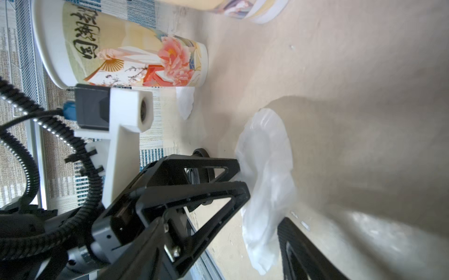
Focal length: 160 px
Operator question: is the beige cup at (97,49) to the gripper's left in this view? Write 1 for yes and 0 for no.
1
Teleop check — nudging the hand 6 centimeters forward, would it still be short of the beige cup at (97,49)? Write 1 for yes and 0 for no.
1
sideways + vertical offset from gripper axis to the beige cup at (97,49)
13.1 centimeters left, 9.2 centimeters up
